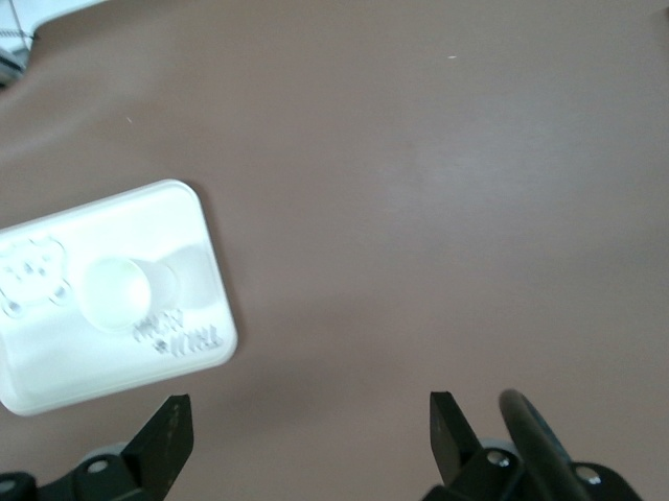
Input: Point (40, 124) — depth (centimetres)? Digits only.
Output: 48.7
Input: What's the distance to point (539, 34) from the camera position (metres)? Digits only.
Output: 0.439
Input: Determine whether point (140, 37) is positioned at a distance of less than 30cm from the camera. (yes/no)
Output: no
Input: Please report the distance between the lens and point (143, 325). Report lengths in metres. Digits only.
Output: 0.482
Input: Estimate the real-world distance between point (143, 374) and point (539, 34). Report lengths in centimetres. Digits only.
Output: 59.7
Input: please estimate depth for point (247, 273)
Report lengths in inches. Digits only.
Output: 18.5
